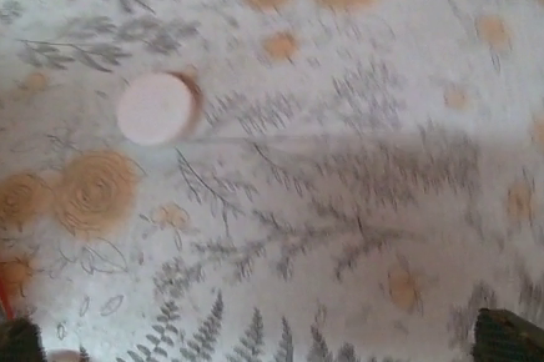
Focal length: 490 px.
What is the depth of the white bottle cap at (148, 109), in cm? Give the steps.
Actual size ≈ 4.0 cm
Opposite edges: (117, 109), (195, 109)
Size in the image = 195 - 117 = 78 px
Distance from the camera = focal length · actual size / size in the image = 490 · 4.0 / 78 = 25.1 cm
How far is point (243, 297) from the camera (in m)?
0.212
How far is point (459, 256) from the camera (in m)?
0.203
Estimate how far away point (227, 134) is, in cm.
23.9
